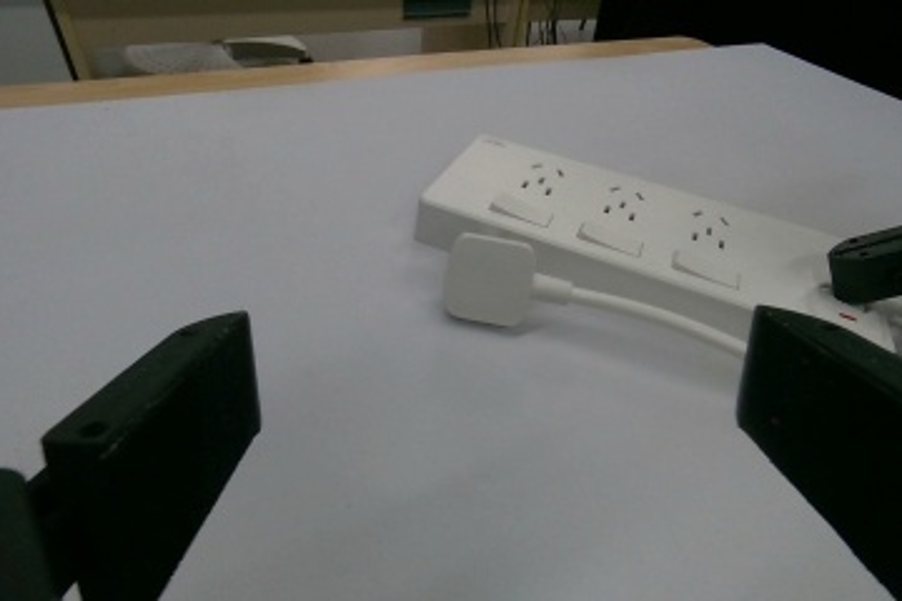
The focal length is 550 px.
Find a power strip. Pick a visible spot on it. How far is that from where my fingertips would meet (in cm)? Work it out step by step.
Where the fingertips would meet: at (487, 336), depth ~ 11.4 cm
Power strip: at (652, 244), depth ~ 25.4 cm
Ahead = object depth - fingertip depth = 25.4 - 11.4 = 14.0 cm
Right of the fingertips ~ 8.9 cm
Down from the fingertips ~ -3.4 cm
Total distance = sqrt(ahead**2 + right**2 + down**2) = sqrt(14.0**2 + 8.9**2 + (-3.4)**2) = 16.9 cm
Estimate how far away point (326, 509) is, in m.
0.170
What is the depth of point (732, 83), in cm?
51.0
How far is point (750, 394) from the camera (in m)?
0.093
